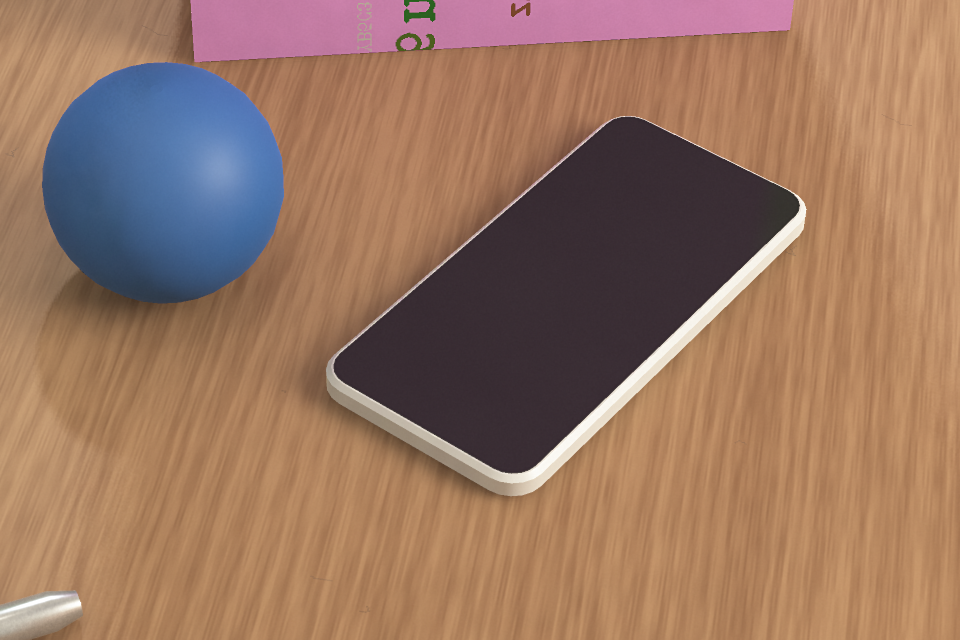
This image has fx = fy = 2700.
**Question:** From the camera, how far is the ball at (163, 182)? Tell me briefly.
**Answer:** Its depth is about 71.7 centimeters.

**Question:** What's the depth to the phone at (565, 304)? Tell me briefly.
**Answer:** Depth: 75.5 centimeters.

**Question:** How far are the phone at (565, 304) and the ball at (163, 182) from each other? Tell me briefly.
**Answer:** Roughly 11.9 centimeters in a straight line.

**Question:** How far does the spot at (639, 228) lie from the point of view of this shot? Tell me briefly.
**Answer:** It's about 77.8 centimeters away.

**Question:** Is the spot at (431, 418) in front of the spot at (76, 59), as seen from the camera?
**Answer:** Yes

